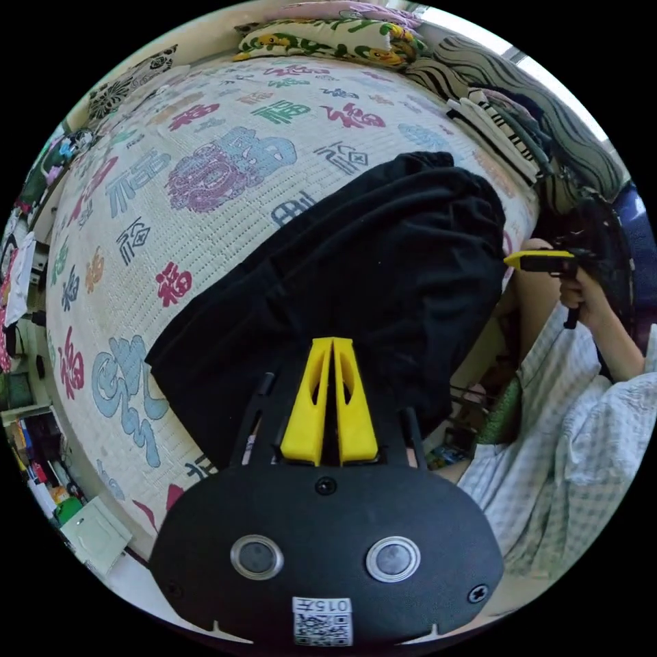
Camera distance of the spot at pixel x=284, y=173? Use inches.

about 8.1 in

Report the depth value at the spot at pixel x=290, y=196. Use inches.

about 8.2 in

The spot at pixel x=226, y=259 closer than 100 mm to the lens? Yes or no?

no

